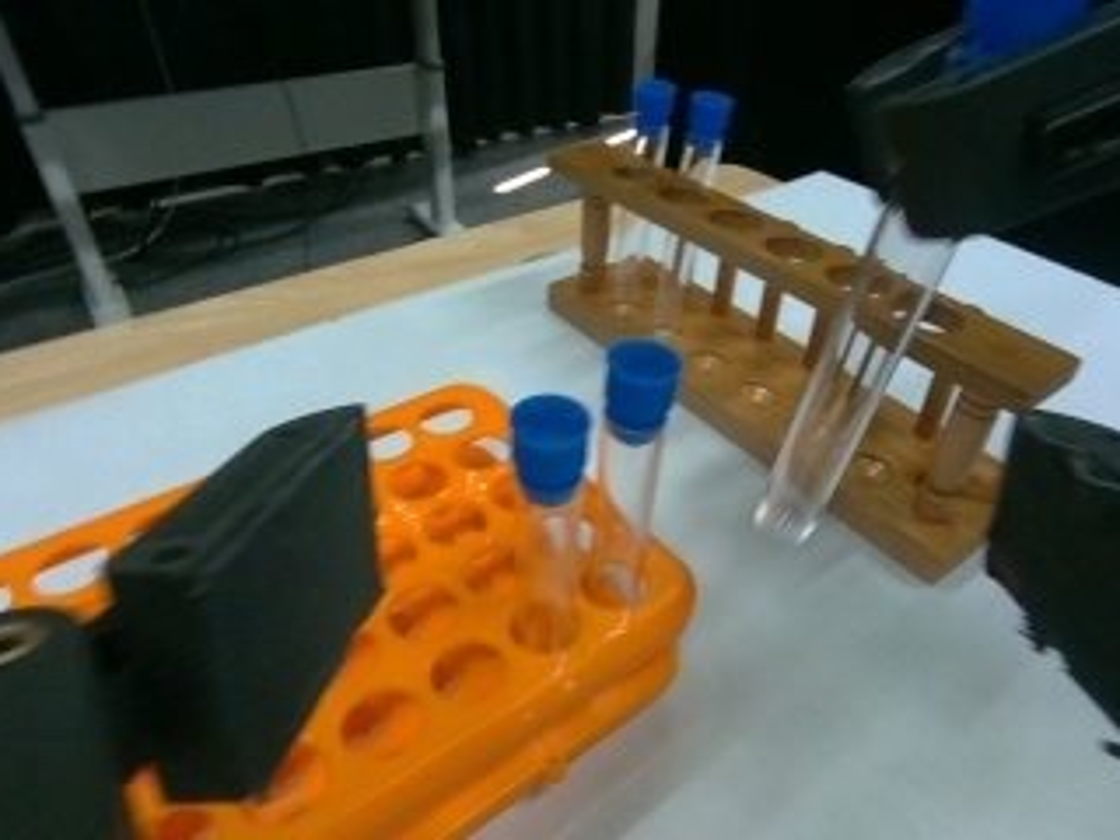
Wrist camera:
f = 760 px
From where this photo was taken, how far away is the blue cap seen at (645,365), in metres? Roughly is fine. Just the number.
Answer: 0.16
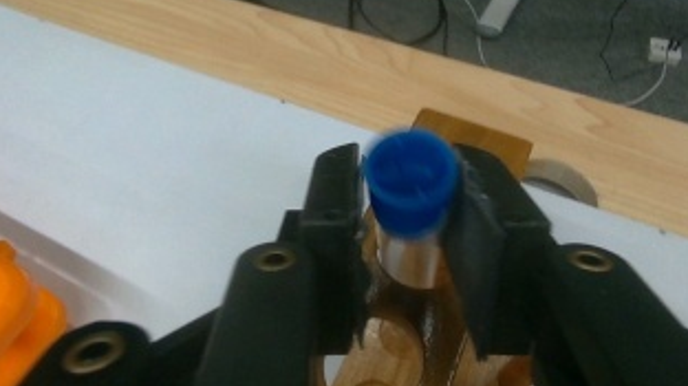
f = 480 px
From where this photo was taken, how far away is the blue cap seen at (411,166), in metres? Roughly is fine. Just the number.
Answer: 0.08
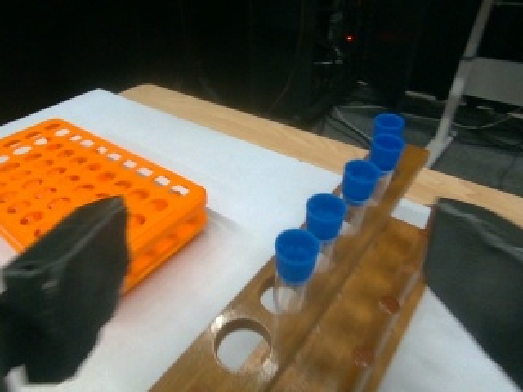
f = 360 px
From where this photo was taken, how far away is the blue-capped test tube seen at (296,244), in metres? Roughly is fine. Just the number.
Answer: 0.14
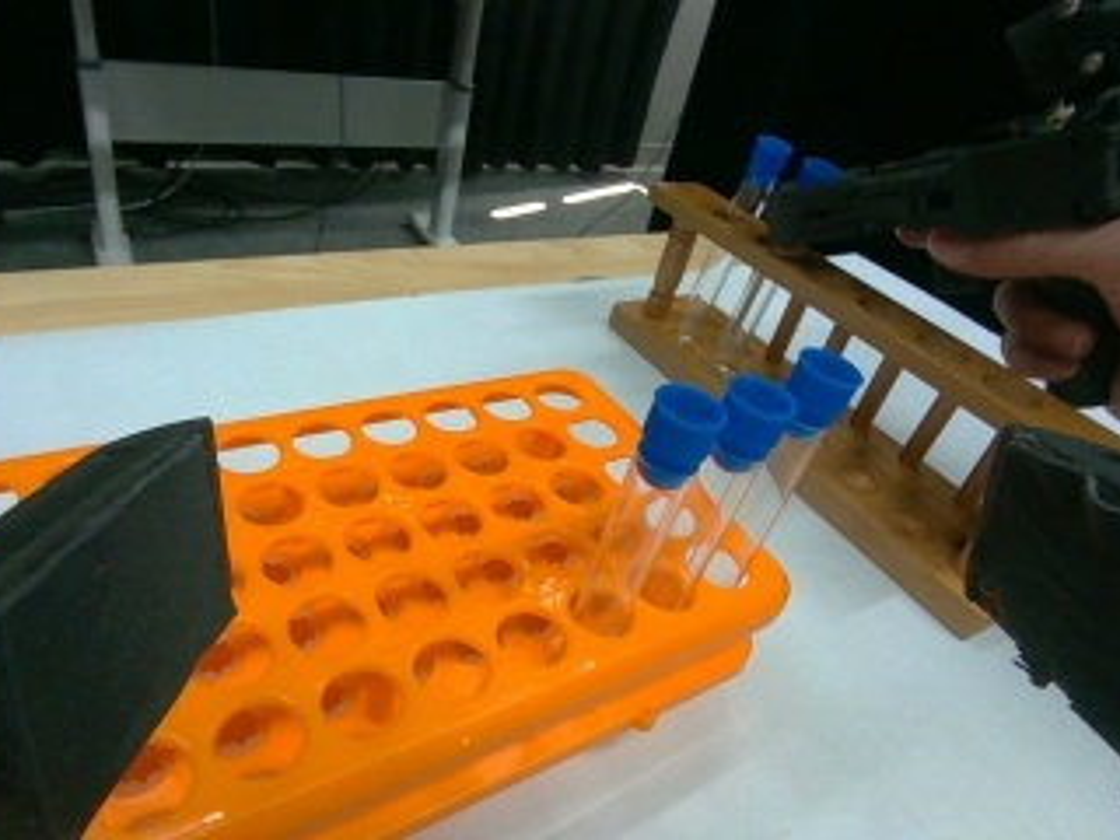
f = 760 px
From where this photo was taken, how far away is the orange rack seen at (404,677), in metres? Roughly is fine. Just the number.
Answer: 0.17
